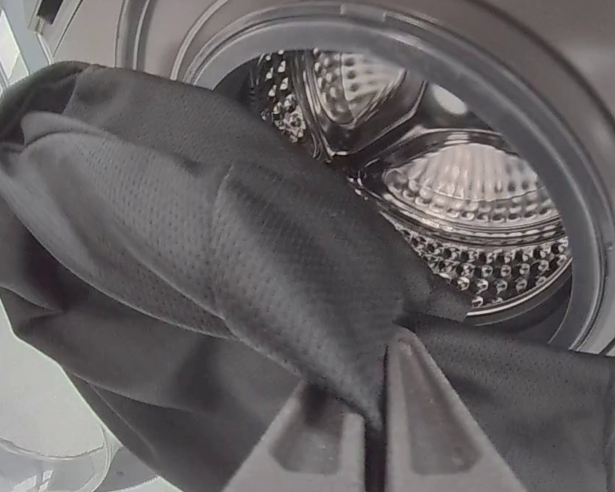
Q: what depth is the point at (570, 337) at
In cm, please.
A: About 20.0 cm from the camera.
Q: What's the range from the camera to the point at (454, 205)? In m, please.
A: Its depth is about 0.527 m.
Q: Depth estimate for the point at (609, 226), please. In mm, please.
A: Roughly 142 mm from the viewpoint.
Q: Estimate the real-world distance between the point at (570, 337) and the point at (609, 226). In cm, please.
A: Roughly 8.8 cm.
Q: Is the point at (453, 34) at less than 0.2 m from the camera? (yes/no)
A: yes
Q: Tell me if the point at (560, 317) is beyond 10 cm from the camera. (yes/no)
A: yes
